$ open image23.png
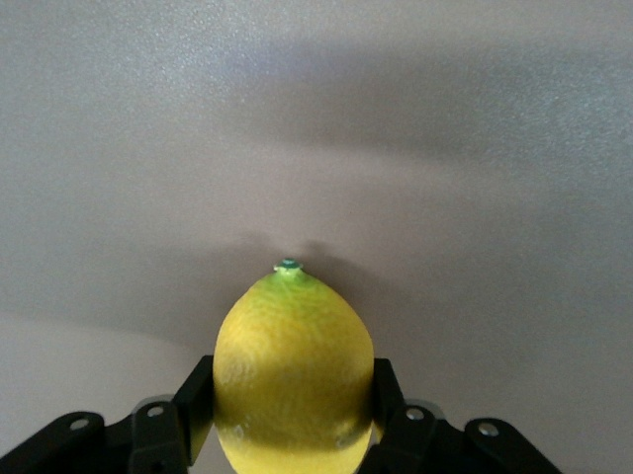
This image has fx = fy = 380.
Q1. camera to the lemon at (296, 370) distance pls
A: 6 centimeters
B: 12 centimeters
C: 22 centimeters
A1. B

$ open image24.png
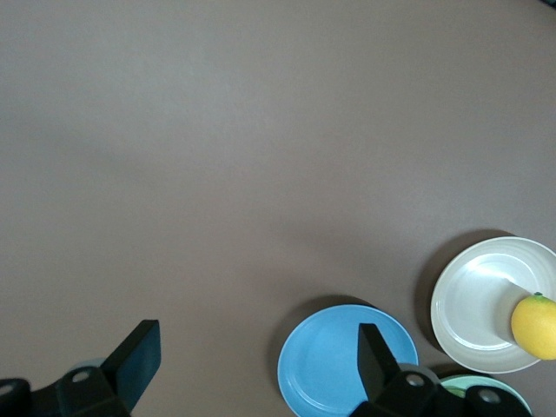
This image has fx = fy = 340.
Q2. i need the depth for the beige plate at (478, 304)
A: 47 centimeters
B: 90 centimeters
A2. A

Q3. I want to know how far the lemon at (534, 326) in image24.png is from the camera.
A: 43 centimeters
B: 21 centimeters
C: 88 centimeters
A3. A

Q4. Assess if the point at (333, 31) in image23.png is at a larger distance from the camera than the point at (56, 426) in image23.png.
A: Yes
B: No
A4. A

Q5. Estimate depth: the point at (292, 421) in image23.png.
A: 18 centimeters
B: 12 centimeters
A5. B

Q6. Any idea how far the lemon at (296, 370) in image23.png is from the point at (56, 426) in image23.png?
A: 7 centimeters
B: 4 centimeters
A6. A

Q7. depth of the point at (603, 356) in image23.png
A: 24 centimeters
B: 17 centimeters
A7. B

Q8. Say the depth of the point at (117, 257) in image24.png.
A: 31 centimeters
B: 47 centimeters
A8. B

